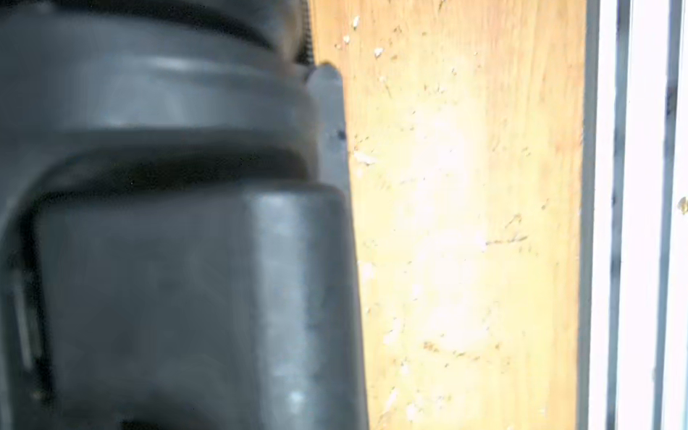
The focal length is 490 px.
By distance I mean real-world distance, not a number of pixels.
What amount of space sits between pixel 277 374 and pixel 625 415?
0.320m

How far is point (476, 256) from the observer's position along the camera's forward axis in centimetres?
28.6

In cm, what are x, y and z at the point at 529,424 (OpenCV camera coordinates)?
(10.9, 11.9, 29.6)

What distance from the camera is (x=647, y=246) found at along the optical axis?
311 mm

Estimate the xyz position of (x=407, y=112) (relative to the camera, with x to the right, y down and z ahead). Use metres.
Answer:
(0.032, -0.049, 0.275)

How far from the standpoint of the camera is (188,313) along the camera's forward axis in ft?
0.196

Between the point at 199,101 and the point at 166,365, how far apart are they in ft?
0.106

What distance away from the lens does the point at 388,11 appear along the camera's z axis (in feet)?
0.892

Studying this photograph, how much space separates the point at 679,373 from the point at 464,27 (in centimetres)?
23.3

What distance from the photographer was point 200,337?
0.197 feet

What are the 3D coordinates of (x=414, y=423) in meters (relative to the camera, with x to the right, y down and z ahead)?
(0.040, 0.114, 0.278)

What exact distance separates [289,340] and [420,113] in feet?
0.751

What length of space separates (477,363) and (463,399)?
0.83 inches

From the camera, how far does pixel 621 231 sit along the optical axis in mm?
307

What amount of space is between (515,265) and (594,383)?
0.286 ft

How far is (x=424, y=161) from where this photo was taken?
278 millimetres

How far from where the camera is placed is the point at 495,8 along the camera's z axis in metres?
0.287

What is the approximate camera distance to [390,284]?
0.897ft

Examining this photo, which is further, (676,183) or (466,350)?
(676,183)
